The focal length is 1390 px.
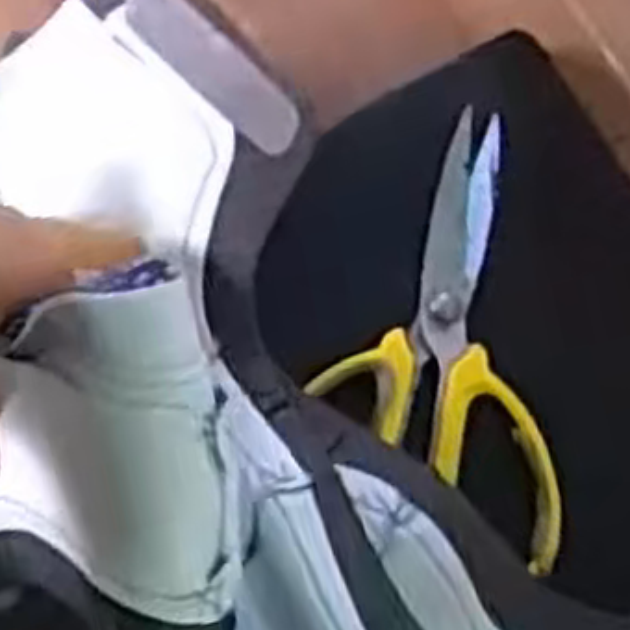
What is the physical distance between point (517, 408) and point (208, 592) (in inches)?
5.74

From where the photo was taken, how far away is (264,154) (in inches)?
19.11

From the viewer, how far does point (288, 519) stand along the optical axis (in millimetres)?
436

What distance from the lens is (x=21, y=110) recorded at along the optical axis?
1.605 ft

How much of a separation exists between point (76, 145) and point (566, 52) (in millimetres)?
197

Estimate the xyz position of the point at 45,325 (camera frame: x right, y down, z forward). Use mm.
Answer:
(-76, 3, 389)

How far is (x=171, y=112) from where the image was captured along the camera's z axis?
1.575ft

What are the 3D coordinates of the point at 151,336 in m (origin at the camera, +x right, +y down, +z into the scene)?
(-0.044, 0.006, 0.369)

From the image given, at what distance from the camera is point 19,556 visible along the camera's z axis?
1.432 ft

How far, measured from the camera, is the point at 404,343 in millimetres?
491

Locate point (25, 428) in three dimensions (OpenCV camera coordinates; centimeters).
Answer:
(-9.0, 3.6, 42.7)

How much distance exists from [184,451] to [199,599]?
0.157ft

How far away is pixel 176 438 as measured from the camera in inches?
14.88

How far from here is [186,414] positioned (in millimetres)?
376

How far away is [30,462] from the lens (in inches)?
17.02
